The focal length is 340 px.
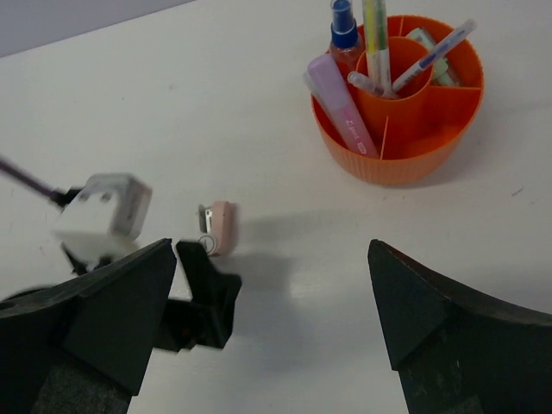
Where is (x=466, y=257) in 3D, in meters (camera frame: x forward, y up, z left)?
(0.339, -0.053, -0.184)

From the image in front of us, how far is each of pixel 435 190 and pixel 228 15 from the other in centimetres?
38.2

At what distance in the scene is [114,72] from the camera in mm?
522

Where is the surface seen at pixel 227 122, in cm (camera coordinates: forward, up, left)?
(44.9, 10.8, 7.5)

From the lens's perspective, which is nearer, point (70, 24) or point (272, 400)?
point (272, 400)

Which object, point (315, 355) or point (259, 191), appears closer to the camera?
point (315, 355)

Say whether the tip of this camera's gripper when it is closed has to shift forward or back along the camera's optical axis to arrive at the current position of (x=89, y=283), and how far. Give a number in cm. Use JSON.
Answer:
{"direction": "back", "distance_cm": 5.6}

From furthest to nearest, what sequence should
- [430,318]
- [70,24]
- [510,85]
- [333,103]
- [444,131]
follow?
[70,24] > [510,85] > [444,131] > [333,103] > [430,318]

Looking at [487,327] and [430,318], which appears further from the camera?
[430,318]

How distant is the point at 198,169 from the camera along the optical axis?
442mm

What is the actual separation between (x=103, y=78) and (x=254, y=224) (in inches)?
13.90

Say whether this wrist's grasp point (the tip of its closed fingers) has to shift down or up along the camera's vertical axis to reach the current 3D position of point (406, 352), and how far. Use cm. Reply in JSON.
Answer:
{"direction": "down", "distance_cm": 2.6}

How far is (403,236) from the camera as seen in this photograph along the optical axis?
359 millimetres

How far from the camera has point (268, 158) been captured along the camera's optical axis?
1.381ft

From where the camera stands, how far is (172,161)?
1.492 ft

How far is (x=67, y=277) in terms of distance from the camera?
45.2cm

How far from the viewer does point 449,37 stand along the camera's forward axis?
23.8 centimetres

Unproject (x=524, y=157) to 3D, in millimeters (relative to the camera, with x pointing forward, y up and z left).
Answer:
(348, 49, -251)

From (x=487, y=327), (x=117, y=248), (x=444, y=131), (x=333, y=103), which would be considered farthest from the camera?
(x=444, y=131)

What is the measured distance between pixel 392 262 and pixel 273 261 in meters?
0.278

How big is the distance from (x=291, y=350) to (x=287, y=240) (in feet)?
0.389

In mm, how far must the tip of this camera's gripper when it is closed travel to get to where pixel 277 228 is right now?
247

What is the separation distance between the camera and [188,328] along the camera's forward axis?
280mm

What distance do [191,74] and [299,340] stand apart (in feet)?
1.260

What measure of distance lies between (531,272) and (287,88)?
1.113 ft

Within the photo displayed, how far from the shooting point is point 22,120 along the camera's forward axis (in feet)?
1.796

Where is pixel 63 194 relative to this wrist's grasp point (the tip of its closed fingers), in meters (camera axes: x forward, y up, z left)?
(0.084, 0.026, 0.148)
